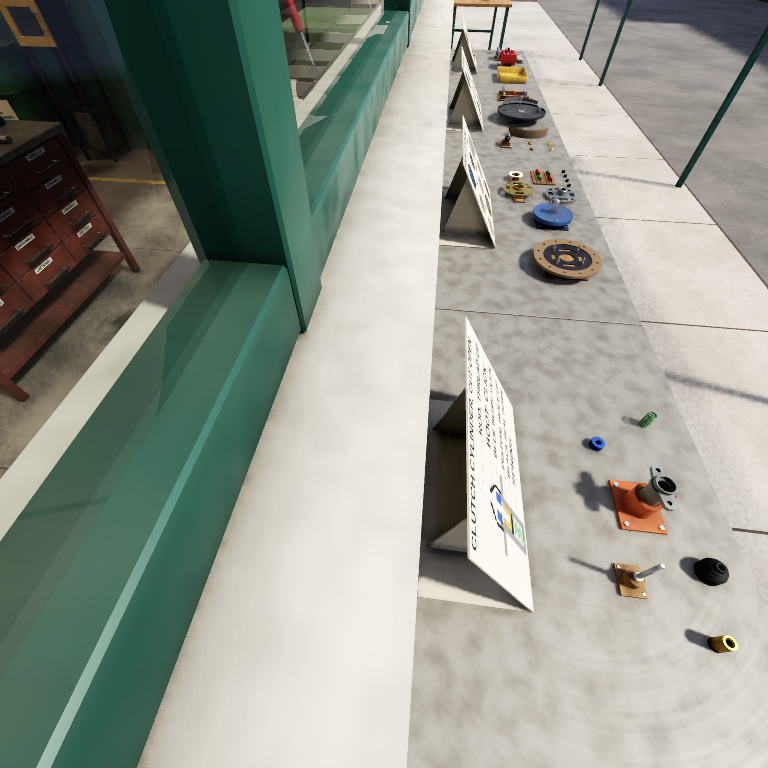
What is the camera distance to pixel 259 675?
0.335 feet

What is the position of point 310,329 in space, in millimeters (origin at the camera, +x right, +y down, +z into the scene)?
(-35, -26, 185)

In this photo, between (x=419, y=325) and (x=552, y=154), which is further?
(x=552, y=154)

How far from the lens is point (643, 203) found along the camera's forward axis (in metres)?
3.249

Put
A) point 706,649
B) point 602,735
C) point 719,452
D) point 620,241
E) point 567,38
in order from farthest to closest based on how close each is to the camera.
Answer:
point 567,38
point 620,241
point 719,452
point 706,649
point 602,735

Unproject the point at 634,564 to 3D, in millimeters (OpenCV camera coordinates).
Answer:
(449, 323, 687)

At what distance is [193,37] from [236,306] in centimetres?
7.3

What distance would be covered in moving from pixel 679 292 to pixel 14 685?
3212mm

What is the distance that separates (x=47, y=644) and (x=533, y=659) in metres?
0.715

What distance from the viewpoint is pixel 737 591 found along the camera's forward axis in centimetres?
66.0

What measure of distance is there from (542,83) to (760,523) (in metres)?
6.223

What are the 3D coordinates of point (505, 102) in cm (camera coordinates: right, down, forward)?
(70.8, -164.0, 223.5)

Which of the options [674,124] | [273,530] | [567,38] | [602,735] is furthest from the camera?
[567,38]

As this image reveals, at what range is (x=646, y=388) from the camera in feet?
3.076

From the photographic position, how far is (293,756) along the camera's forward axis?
0.303 feet

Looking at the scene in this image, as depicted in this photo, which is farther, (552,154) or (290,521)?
(552,154)

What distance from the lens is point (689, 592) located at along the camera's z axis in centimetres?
65.9

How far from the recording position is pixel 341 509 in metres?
0.130

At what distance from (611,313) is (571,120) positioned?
185.51 inches

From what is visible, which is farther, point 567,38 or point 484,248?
point 567,38

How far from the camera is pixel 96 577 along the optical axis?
8.2cm

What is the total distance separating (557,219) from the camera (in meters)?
1.371

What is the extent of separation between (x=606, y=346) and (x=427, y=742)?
94.3cm
